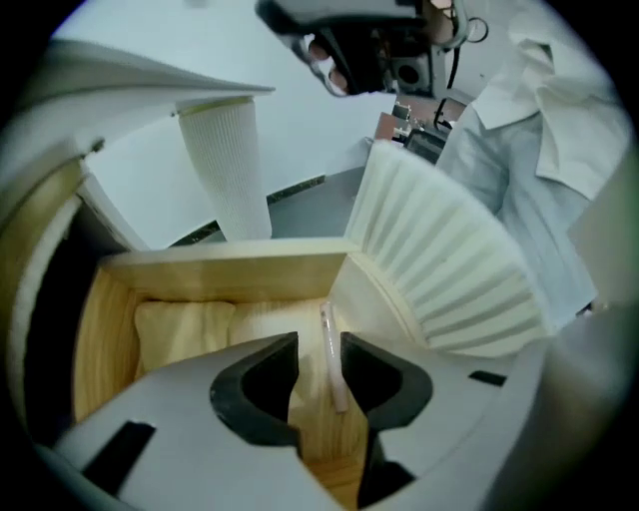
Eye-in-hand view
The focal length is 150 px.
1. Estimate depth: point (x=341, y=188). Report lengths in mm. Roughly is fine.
It's roughly 1317 mm from the lens.
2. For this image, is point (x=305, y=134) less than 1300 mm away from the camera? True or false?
True
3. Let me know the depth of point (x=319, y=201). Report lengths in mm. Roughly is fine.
Around 1175 mm.
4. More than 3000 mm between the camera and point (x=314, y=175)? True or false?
False
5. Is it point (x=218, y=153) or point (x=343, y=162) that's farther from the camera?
The farther one is point (x=343, y=162).
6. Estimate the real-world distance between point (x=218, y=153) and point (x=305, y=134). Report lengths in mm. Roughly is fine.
Roughly 736 mm in a straight line.
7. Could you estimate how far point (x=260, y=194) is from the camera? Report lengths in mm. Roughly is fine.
I'd say 674 mm.
